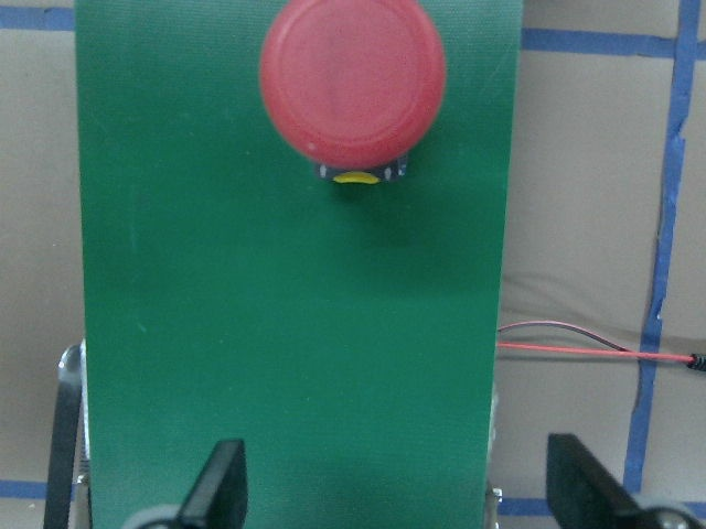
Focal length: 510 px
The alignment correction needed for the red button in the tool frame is 12 millimetres left and 109 millimetres up.
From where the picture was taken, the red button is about 127 millimetres away.
